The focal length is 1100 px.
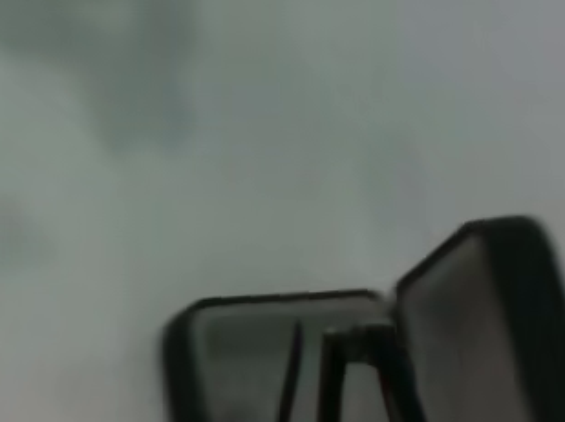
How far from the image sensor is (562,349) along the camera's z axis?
8.98 inches

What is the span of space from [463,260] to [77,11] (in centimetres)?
12.8

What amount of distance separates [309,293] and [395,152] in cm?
5.9

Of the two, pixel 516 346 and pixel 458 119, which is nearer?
pixel 516 346

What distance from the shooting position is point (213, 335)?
10.64 inches

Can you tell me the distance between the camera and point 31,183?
0.276 m

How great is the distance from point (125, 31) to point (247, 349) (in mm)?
97

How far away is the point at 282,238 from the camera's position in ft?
0.992

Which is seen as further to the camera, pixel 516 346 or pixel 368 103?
pixel 368 103

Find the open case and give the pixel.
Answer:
(514,410)

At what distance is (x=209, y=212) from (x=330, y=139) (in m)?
0.047

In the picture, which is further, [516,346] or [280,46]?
[280,46]

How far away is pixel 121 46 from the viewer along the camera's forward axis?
30.2 centimetres

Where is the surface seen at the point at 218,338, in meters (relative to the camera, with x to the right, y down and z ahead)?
(-0.016, 0.031, 0.270)

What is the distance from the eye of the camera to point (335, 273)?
30.4 cm

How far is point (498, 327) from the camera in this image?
233 millimetres

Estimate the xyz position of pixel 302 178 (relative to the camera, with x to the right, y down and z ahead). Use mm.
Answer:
(6, -9, 313)

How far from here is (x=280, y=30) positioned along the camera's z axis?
32.8cm
